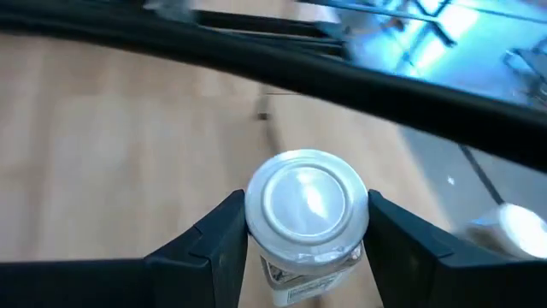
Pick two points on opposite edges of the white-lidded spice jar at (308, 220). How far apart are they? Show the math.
Actual span ≈ 4.1 cm
Endpoints: (255, 240), (367, 199)
Span in pixels = √((367 - 255)² + (240 - 199)²) = 119 px
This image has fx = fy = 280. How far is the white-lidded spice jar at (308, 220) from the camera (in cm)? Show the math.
Distance = focal length × actual span / span in pixels = 280 × 4.1 / 119 = 9.6 cm
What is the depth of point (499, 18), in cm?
340.6
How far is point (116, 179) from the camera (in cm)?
30.7
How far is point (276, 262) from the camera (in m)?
0.088
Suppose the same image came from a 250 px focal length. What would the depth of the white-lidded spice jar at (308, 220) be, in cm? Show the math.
Distance = focal length × actual span / span in pixels = 250 × 4.1 / 119 = 8.6 cm
